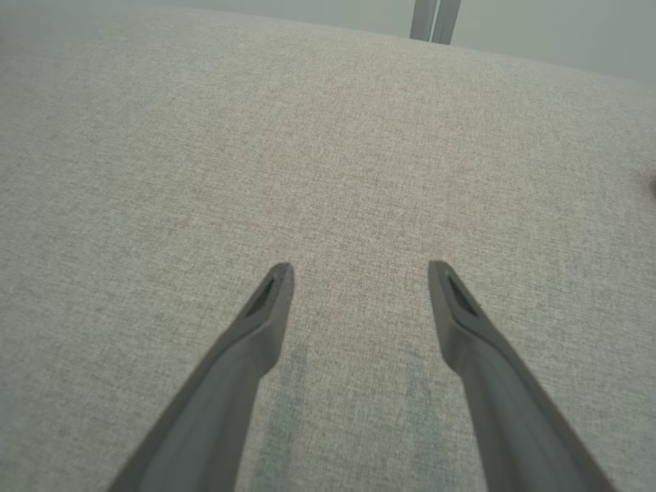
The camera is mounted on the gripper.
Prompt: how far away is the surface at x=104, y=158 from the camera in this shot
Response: 21.0 centimetres

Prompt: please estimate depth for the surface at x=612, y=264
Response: 16.6 centimetres

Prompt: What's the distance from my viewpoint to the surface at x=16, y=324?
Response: 15.6 centimetres

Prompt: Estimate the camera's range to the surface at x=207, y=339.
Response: 14.9 centimetres

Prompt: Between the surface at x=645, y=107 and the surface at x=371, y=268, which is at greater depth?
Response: The surface at x=645, y=107

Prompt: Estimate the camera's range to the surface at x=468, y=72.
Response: 28.6 centimetres

